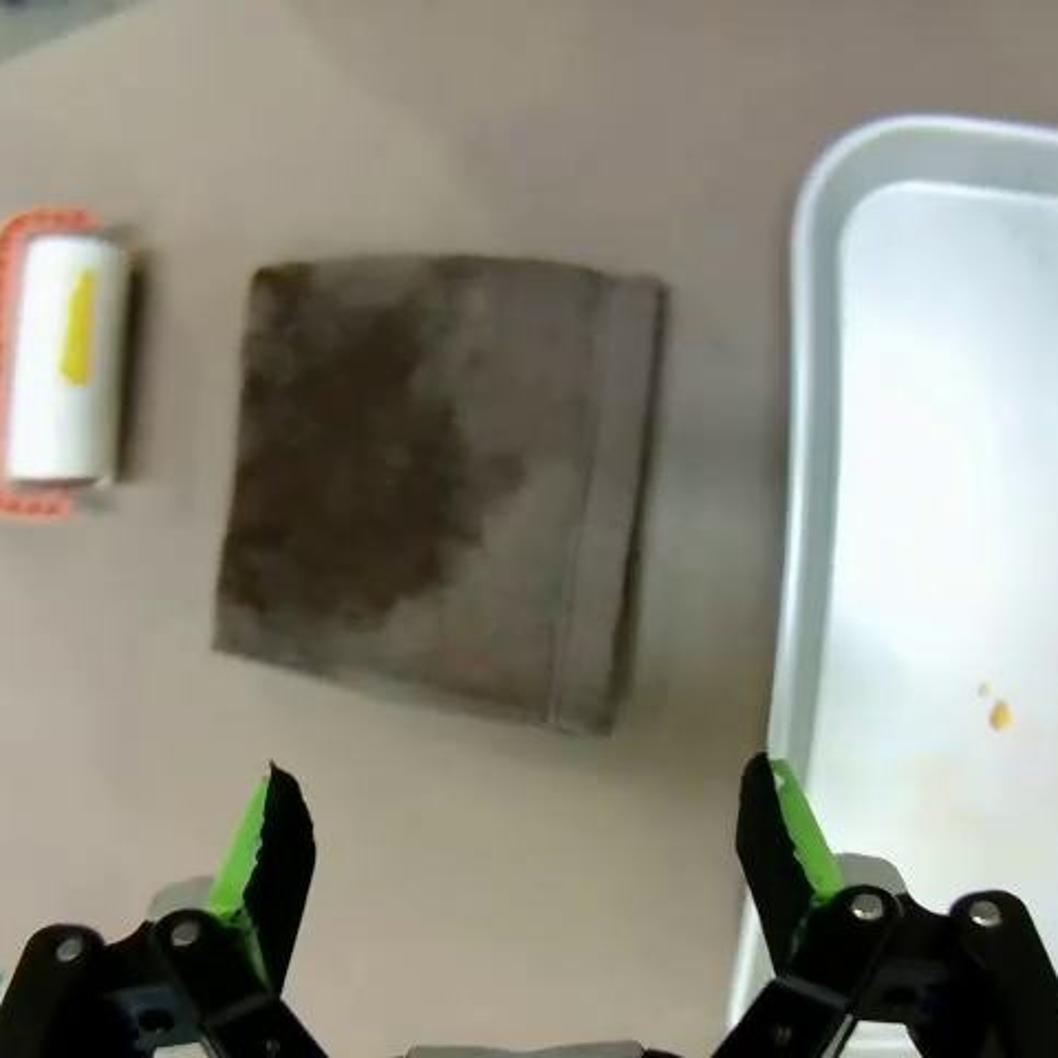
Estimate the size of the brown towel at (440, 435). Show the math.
Actual size ≈ 15.7 cm
Endpoints: (412, 684), (461, 260)
Size in the image = √((461 − 412)² + (684 − 260)²) = 427 px
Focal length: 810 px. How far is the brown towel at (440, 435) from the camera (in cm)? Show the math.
Distance from the camera = focal length × actual size ÷ size in the image = 810 × 15.7 ÷ 427 = 29.8 cm
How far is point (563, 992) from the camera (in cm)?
29.7
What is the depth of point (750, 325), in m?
0.261
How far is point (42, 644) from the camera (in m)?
0.377
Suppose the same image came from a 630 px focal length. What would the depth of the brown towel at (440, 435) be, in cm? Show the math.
Distance from the camera = focal length × actual size ÷ size in the image = 630 × 15.7 ÷ 427 = 23.2 cm
